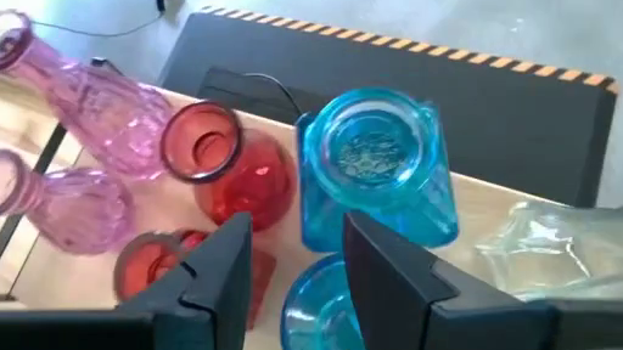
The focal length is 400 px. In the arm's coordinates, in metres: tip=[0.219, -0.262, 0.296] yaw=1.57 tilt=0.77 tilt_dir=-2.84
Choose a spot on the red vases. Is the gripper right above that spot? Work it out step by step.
Red vases: at (228, 165)
Spot straight below the gripper: (331, 259)
Error right in the picture ≈ -0.042 m
Error up in the picture ≈ 0.042 m
Picture right, in the arm's axes = (cos(yaw), sin(yaw)) = (cos(1.57), sin(1.57)) = (0.001, 1.000)
Picture up, in the arm's axes = (-sin(yaw), cos(yaw)) = (-1.000, 0.001)
Move = error right × picture right + error up × picture up = -0.042 × (0.001, 1.000) + 0.042 × (-1.000, 0.001) = (-0.042, -0.042) m
New position = tip + move = (0.219, -0.262) + (-0.042, -0.042) = (0.177, -0.304) m
Distance to move = √((-0.042)² + (-0.042)²) = 0.059 m
Lined up (within 0.02 m)? 0.059 ≥ 0.02, so no
